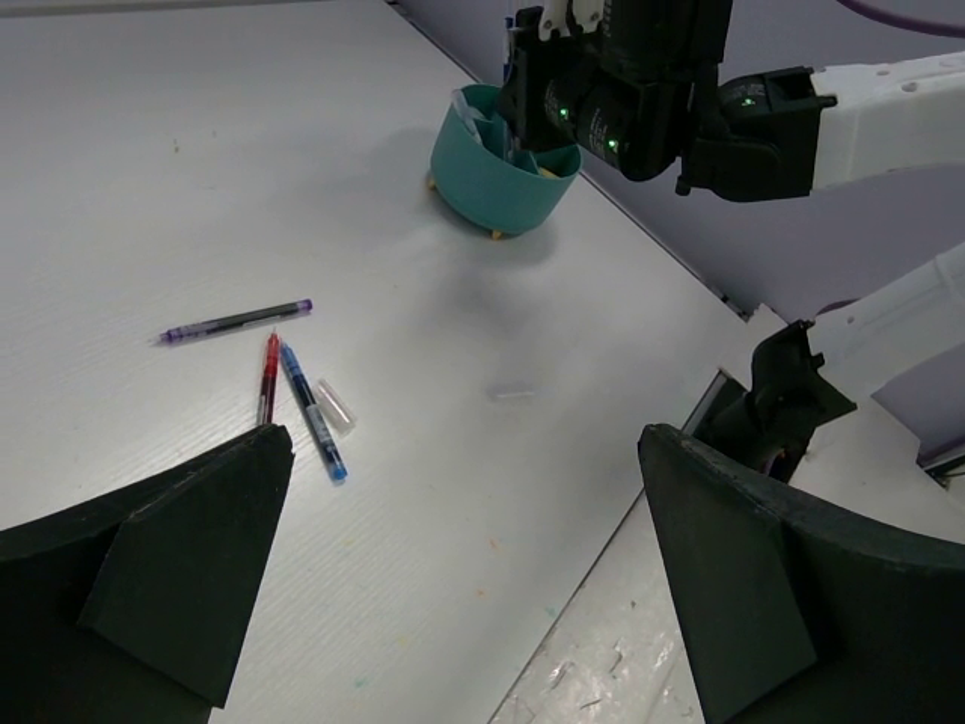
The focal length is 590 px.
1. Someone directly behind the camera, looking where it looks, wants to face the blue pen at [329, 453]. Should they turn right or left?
Left.
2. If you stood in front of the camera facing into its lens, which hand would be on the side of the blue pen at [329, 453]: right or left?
Right.
